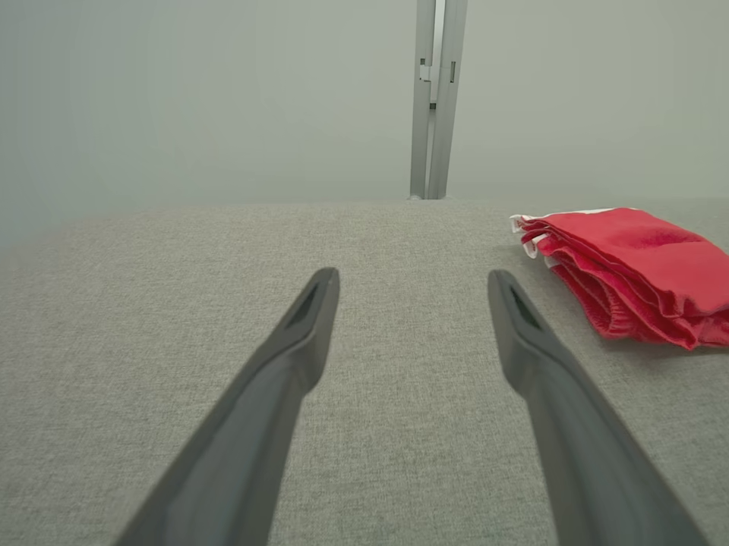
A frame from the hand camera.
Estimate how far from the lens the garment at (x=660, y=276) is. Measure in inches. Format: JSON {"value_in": 9}
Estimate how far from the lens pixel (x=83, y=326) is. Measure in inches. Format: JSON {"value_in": 11}
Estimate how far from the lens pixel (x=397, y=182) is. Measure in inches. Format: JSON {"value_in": 31}
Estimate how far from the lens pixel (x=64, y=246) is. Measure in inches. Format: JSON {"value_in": 15}
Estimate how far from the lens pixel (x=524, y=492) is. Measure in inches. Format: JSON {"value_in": 7}
